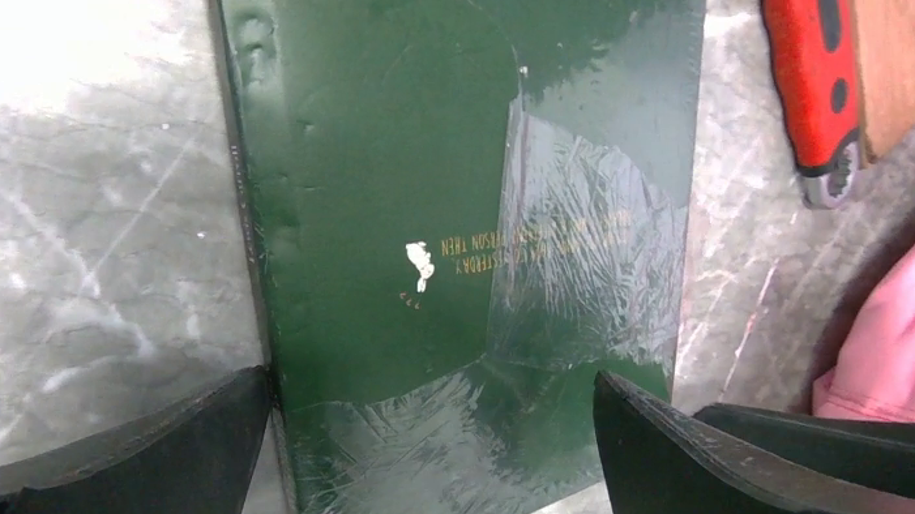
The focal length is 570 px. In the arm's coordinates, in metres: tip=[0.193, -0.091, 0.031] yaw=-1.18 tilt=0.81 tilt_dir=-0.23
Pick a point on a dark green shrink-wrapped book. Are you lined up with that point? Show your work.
Dark green shrink-wrapped book: at (462, 129)
Going straight down, the gripper lands at: (411, 369)
Error right in the image ≈ 0.015 m
Error up in the image ≈ 0.064 m
Image right, in the arm's axes = (cos(yaw), sin(yaw)) = (cos(-1.18), sin(-1.18)) = (0.381, -0.925)
Image up, in the arm's axes = (-sin(yaw), cos(yaw)) = (0.925, 0.381)
Move = error right · image right + error up · image up = 0.015 · (0.381, -0.925) + 0.064 · (0.925, 0.381) = (0.065, 0.011) m
Target = tip + move = (0.193, -0.091) + (0.065, 0.011) = (0.258, -0.080) m
Distance to move = √(0.065² + 0.011²) = 0.066 m
Lined up (within 0.02 m)? 0.066 ≥ 0.02, so no
